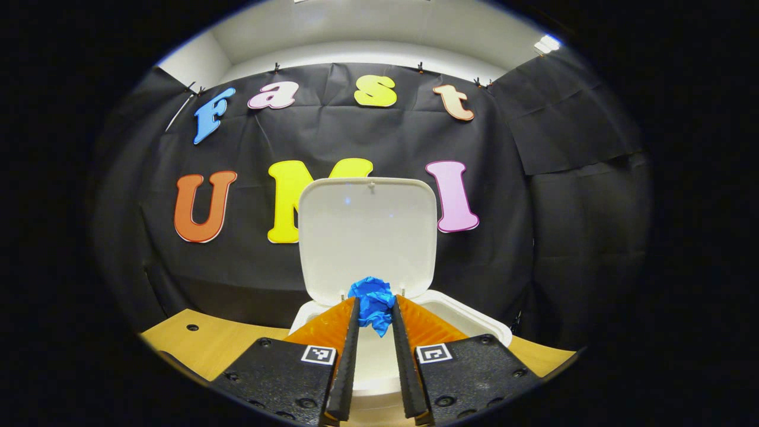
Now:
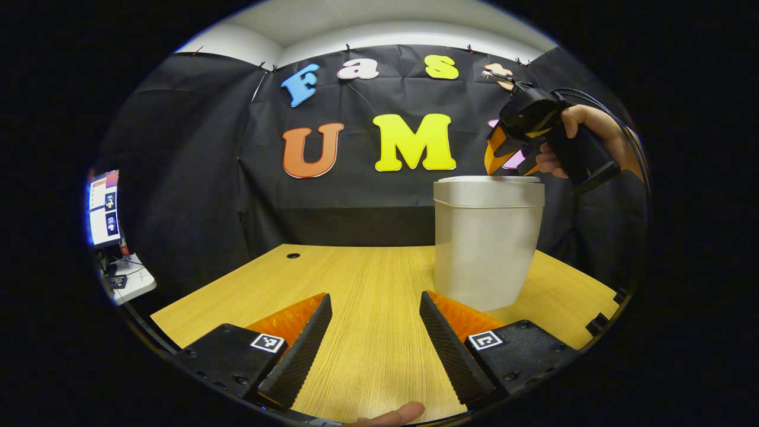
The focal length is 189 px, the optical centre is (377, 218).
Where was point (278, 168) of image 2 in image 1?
[171, 224]
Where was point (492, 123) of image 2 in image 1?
[431, 168]
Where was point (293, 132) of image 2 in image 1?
[186, 179]
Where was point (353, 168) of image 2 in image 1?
[243, 235]
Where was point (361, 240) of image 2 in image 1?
[258, 325]
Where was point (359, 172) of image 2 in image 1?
[250, 241]
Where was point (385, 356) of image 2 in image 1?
out of view
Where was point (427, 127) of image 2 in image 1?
[338, 179]
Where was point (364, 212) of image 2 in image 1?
[255, 294]
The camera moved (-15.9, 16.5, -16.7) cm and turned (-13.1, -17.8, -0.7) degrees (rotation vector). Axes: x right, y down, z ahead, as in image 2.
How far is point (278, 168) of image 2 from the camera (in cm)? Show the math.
In image 1: (171, 224)
Lens distortion: too large to triangulate
Estimated depth ≈ 73.5 cm
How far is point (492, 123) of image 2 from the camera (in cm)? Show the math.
In image 1: (431, 168)
Lens distortion: too large to triangulate
Estimated depth ≈ 69.6 cm
